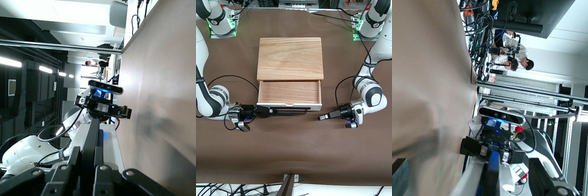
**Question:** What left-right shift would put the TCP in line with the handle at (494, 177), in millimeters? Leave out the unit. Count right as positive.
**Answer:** +25

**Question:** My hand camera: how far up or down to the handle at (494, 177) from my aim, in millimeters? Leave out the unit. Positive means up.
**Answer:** -57

